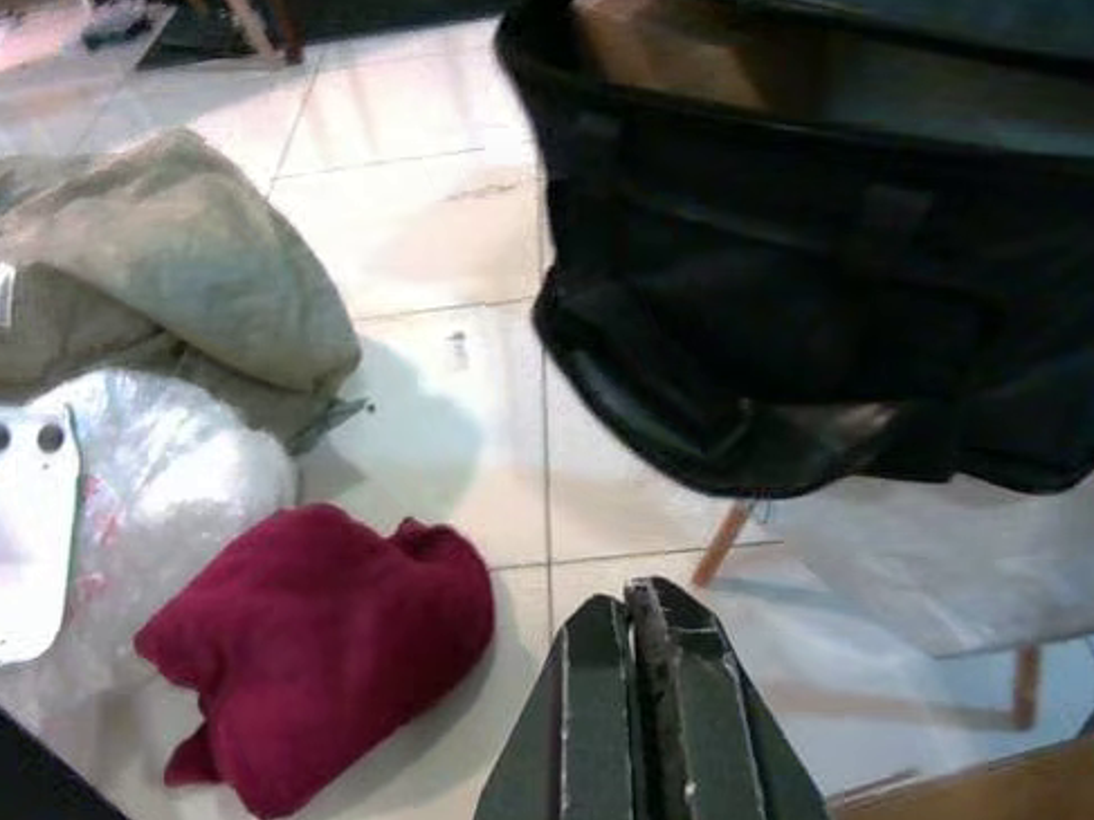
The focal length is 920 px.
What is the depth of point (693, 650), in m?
0.084
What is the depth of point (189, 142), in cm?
109.7
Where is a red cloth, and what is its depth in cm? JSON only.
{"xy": [324, 630], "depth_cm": 85.3}
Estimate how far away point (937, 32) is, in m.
0.427
